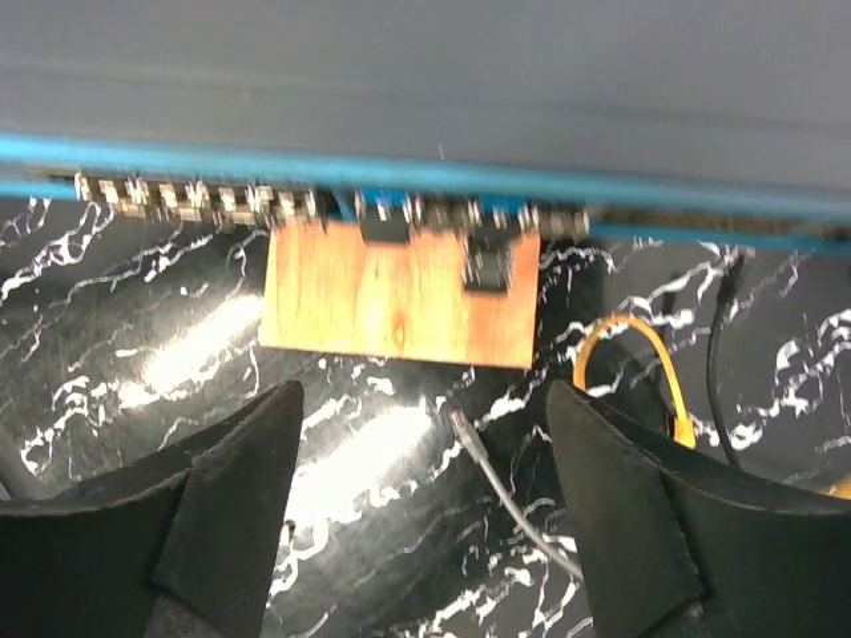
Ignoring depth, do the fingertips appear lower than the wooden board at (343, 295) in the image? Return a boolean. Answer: True.
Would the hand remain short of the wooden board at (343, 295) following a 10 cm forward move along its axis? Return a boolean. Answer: True
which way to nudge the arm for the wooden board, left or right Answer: That's left.
